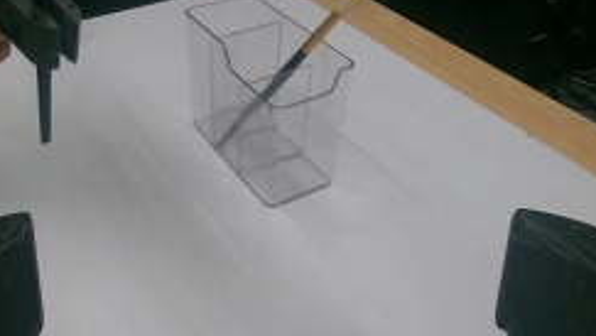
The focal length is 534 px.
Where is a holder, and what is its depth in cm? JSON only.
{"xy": [292, 141], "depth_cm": 35.5}
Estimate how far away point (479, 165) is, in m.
0.42
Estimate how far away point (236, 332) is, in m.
0.31
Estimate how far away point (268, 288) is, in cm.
33.6
